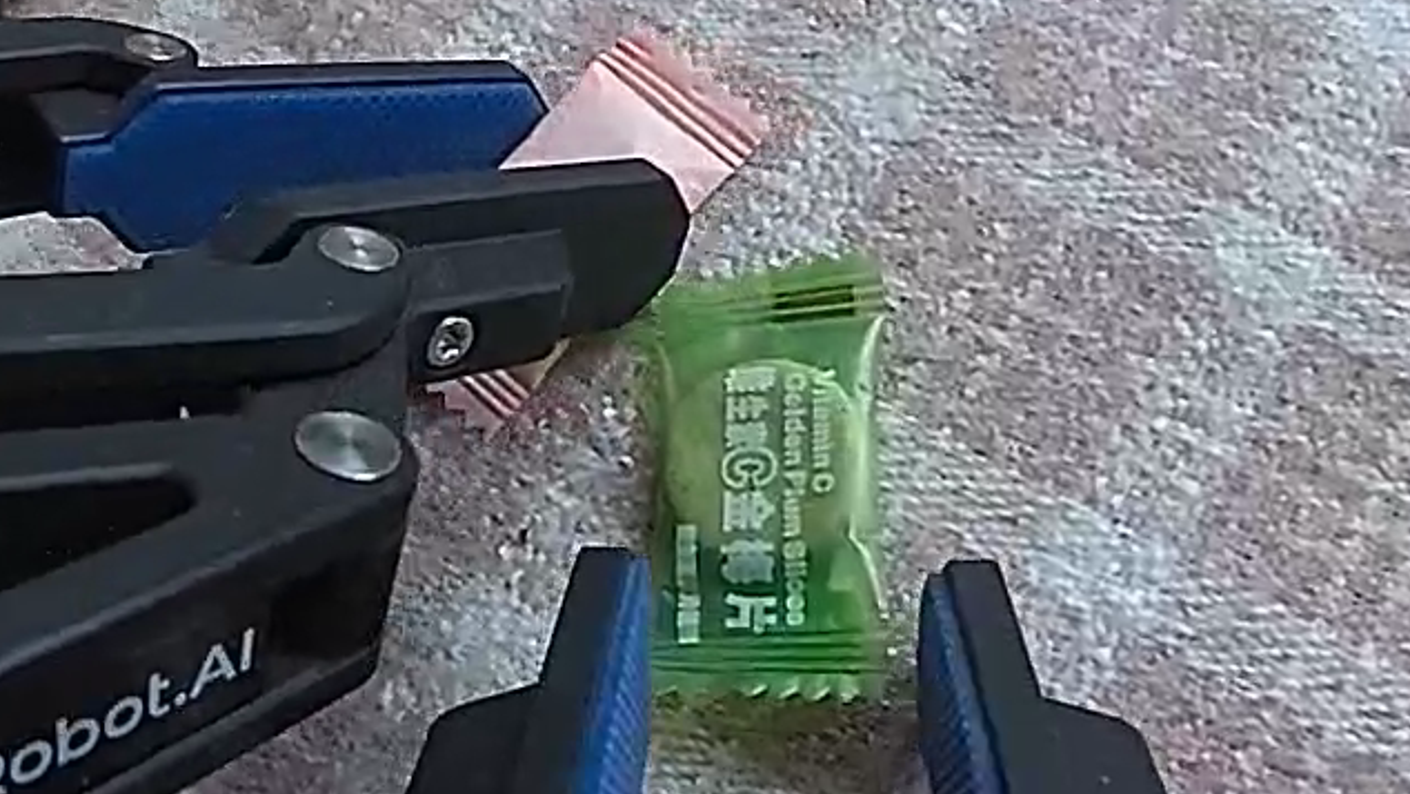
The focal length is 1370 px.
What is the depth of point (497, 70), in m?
0.154
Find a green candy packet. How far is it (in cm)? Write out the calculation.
Position in the image: (772, 483)
Edges: (657, 479), (879, 479)
Apparent size = 879 - 657 = 222 px
True size ≈ 2.2 cm
Distance = focal length × true size / apparent size = 1370 × 2.2 / 222 = 13.6 cm
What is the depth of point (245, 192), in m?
0.132
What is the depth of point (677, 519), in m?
0.134
